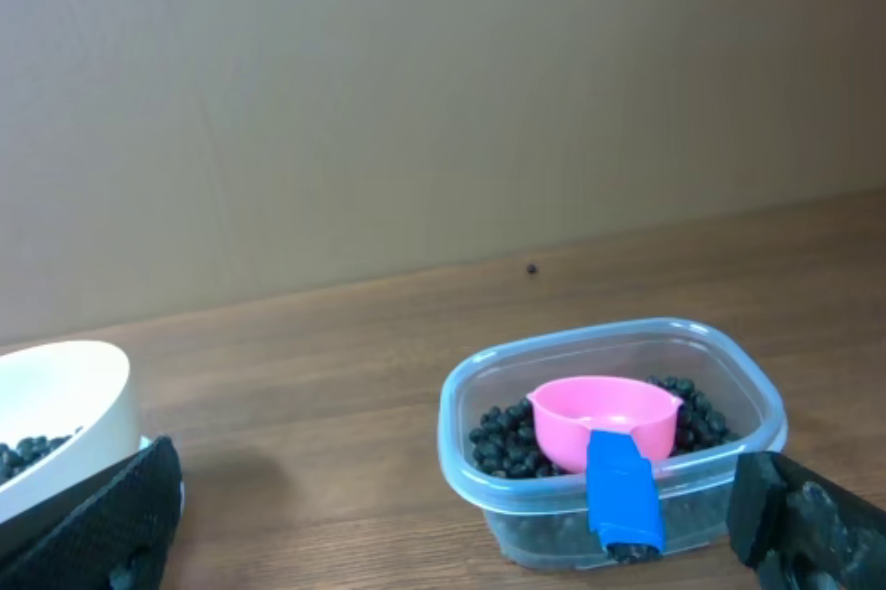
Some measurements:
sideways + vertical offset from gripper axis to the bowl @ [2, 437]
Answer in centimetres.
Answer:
To center the bowl @ [2, 437] on the tool axis, the gripper moves 30.2 centimetres left and 18.8 centimetres down.
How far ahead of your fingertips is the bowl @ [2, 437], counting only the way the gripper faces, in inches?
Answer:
Roughly 8.7 inches.
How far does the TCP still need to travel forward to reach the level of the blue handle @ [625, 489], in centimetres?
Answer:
8.5 centimetres ahead.
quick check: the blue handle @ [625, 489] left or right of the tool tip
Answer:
Right.
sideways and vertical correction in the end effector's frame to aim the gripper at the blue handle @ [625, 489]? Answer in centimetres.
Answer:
It's 5.7 centimetres right and 8.9 centimetres down in the gripper's frame.
